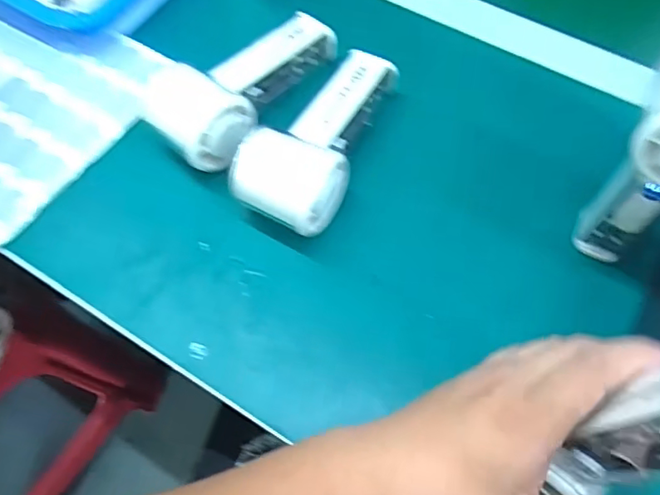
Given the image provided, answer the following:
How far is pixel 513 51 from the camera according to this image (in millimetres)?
470

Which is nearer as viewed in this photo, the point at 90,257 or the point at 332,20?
the point at 90,257

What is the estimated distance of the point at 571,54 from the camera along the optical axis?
45.2cm

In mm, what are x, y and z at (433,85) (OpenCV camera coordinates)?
(90, -142, 480)

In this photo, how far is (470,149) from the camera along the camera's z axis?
1.508 feet

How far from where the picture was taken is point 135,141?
39.9 centimetres

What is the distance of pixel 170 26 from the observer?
0.48 metres

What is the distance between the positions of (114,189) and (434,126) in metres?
0.26

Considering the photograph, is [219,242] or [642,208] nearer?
[642,208]

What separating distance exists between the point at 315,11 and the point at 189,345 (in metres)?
0.32

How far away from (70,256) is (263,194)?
13.9cm

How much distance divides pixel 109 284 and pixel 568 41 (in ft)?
1.33

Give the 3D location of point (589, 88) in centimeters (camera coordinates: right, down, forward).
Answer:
(20.8, -12.7, 44.0)

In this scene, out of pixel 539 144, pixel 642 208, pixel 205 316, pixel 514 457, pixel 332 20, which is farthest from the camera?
pixel 332 20

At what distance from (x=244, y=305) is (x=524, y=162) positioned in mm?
251

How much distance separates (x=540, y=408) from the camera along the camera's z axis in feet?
0.77

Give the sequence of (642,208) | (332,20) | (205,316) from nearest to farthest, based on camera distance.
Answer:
(642,208), (205,316), (332,20)

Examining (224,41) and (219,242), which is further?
(224,41)

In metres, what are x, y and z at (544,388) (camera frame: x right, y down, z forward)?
(0.092, 0.060, 0.235)

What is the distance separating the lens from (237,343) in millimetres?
351

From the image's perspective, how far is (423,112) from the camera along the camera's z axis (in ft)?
1.56

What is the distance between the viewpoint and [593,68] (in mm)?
441

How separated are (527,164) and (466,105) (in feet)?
0.24
